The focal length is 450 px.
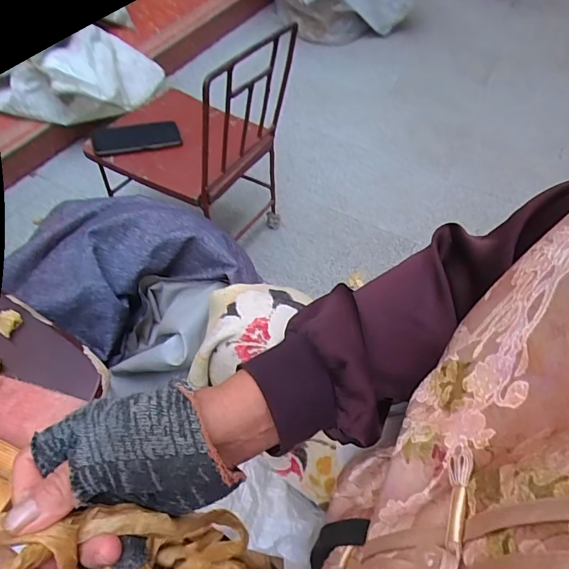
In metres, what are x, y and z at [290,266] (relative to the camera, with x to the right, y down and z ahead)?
(0.014, -0.043, 1.071)

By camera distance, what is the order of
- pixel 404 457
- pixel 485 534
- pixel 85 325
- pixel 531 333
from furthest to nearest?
pixel 85 325
pixel 404 457
pixel 531 333
pixel 485 534

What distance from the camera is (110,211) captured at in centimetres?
73.9

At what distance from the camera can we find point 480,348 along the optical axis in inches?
8.95

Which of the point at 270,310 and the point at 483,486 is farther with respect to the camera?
the point at 270,310

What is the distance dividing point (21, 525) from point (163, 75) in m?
1.469

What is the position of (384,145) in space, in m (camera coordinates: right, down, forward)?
(0.310, -0.432, 1.391)

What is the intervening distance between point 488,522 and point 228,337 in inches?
11.80

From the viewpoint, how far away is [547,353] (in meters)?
0.194

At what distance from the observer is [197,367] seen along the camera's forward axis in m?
0.436

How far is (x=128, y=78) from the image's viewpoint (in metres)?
1.371

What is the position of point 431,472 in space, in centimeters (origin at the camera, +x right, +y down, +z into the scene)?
(6.9, 8.8, 21.1)

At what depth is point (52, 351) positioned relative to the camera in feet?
1.360

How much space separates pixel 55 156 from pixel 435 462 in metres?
1.280

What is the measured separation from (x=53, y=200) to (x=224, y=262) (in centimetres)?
78.1

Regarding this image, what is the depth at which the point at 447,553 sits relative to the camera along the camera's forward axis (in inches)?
5.86

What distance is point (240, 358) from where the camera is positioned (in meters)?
0.414

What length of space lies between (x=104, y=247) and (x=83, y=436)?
0.424m

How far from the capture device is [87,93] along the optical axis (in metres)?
1.156

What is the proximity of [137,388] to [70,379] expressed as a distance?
0.205 meters

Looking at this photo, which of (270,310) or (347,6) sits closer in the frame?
(270,310)

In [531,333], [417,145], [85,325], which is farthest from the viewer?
[417,145]

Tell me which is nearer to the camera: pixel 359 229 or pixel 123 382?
pixel 123 382
